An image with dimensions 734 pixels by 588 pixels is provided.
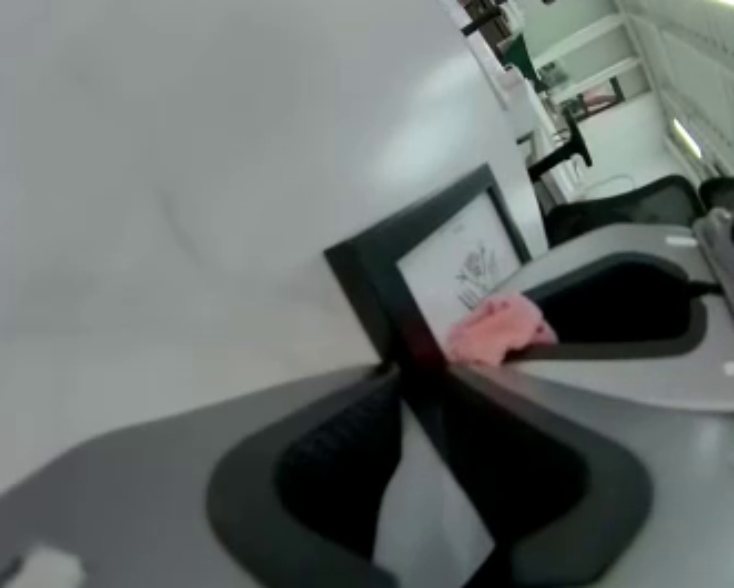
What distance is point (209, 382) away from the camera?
8.4cm

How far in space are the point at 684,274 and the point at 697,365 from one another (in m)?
0.04

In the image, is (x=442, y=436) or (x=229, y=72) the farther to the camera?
(x=442, y=436)

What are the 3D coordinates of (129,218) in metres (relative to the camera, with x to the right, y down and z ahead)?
(-0.059, -0.015, 0.075)

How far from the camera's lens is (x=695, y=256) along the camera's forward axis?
0.360 ft

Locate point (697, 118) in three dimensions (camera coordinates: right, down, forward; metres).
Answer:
(5.288, -2.463, 3.280)

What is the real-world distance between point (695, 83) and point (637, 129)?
144.2 centimetres

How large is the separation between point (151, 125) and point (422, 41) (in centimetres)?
23.8

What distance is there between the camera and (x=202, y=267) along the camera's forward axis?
0.09 m

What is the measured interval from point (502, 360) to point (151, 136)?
133mm

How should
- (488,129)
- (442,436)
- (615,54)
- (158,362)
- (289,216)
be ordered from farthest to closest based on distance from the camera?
1. (615,54)
2. (488,129)
3. (442,436)
4. (289,216)
5. (158,362)

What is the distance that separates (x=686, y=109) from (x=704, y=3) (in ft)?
7.79

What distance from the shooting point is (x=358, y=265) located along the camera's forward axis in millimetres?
113

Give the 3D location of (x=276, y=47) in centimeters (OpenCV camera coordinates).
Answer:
(-4.1, -9.8, 11.2)

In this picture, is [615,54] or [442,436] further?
[615,54]

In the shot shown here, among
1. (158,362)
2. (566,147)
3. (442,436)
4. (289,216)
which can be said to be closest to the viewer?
(158,362)

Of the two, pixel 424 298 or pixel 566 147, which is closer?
pixel 424 298

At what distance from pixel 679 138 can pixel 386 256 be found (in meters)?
7.07

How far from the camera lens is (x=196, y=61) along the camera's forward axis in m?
0.09

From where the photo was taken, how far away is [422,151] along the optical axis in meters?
0.18

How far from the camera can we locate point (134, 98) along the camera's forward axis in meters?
0.07

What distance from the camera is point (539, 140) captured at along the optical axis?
1546 mm

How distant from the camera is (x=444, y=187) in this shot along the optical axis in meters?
0.18
